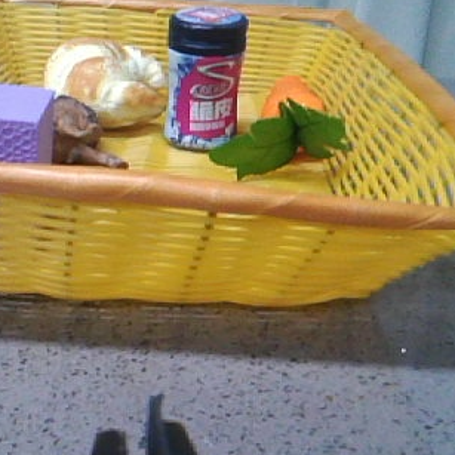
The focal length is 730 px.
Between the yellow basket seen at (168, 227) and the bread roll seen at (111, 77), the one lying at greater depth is the bread roll.
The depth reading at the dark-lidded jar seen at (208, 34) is 425 mm.
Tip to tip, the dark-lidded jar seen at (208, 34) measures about 85 mm.
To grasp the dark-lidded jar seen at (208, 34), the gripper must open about 43 mm.
